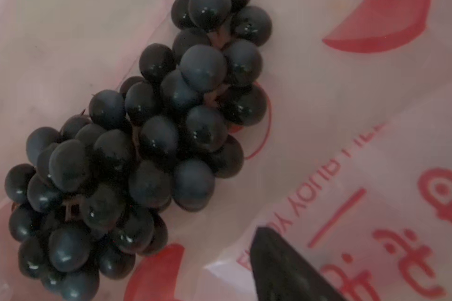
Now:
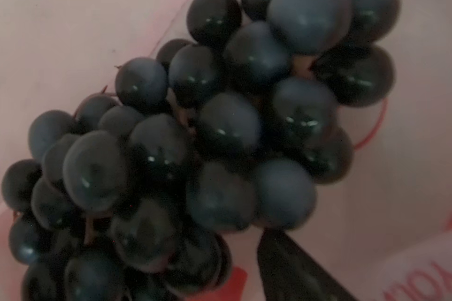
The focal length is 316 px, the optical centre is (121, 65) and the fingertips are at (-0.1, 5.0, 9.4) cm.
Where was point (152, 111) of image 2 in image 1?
[113, 127]
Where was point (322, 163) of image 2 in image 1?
[222, 163]
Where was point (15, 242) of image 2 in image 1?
[14, 225]
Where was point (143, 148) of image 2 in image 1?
[102, 151]
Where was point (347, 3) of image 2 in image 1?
[223, 61]
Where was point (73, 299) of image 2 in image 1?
[54, 258]
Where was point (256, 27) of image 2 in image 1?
[176, 72]
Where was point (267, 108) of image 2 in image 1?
[183, 126]
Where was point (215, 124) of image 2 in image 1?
[150, 136]
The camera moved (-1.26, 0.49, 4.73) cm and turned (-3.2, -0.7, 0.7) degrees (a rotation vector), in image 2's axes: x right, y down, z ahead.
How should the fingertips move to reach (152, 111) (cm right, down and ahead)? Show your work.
In image 1: (113, 127)
Lens distortion: small
Corrected for the turn = (113, 127) rotated by (3.2, 0.7, -0.7) degrees = (118, 109)
Parallax in x = 118 - 152 = -34 px
Pixels from centre = 118 - 121 = -3 px
Depth = (focal length · move right - pixels from centre · move ahead) / parallax = (316 · (-1.26) - (-3) · 4.73) / (-34) = (-398.16 - (-14.19)) / (-34) = -383.97 / (-34) = 11.3 cm
Right of the camera = (x - centre x) · depth / focal length = (152 - 121) · 11.3 / 316 = 1.1 cm
Down from the camera = (y - centre y) · depth / focal length = (111 - 65) · 11.3 / 316 = 1.6 cm
From the fingertips = (right, down, depth) - fingertips = (1.1, 1.6, 11.3) - (-0.1, 5.0, 9.4) = (1.2, -3.4, 1.9) cm
Between the fingers? no
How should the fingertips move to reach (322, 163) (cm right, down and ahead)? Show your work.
In image 1: (222, 163)
Lens distortion: small
Corrected for the turn = (222, 163) rotated by (3.2, 0.7, -0.7) degrees = (226, 143)
Parallax in x = 226 - 322 = -96 px
Pixels from centre = 226 - 121 = 105 px
Depth = (focal length · move right - pixels from centre · move ahead) / parallax = (316 · (-1.26) - 105 · 4.73) / (-96) = (-398.16 - 496.65) / (-96) = -894.81 / (-96) = 9.3 cm
Right of the camera ≈ 5.9 cm
Down from the camera ≈ 2.7 cm
From the fingertips = (right, down, depth) - fingertips = (5.9, 2.7, 9.3) - (-0.1, 5.0, 9.4) = (6.0, -2.3, -0.1) cm
Between the fingers? no
